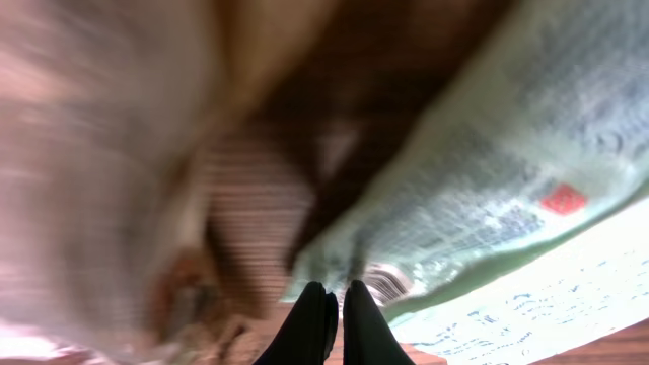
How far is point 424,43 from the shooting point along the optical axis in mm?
71

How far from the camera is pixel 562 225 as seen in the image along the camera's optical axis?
0.095 meters

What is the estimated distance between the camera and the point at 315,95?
3.12 inches

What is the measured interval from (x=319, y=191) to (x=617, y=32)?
0.244 ft

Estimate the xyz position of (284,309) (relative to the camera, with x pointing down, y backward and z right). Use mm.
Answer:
(50, -130, -16)

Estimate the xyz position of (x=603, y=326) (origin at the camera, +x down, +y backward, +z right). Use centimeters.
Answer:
(5.3, -12.0, 10.2)

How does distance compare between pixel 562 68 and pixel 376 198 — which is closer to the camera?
pixel 562 68

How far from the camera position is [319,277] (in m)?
0.116

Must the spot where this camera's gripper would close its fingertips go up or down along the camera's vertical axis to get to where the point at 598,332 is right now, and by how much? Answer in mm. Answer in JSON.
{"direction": "down", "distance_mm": 22}

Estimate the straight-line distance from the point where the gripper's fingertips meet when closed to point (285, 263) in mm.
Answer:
24

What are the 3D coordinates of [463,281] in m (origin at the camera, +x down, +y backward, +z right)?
(0.033, -0.111, 0.047)

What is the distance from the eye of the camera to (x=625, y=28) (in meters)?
0.065

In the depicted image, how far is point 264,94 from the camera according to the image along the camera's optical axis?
0.080 meters

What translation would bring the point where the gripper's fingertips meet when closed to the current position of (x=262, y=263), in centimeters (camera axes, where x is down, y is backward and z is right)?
(-0.6, -2.0, -2.1)

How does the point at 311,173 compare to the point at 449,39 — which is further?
the point at 311,173

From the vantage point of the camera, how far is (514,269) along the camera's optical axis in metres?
0.106

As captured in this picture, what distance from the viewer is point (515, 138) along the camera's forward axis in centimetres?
8.0

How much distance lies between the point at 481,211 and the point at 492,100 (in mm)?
33

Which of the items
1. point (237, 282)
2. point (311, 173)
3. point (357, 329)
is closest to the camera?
point (357, 329)

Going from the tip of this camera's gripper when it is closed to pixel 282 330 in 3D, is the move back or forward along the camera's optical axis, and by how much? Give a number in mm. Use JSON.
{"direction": "back", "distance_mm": 29}

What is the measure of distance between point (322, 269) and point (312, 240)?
13 mm

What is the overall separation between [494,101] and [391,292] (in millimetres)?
72

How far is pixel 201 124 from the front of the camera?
85mm

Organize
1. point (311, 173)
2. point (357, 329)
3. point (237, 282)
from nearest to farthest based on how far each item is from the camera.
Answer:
1. point (357, 329)
2. point (311, 173)
3. point (237, 282)

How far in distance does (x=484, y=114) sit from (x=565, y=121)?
19mm

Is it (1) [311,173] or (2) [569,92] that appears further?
(1) [311,173]
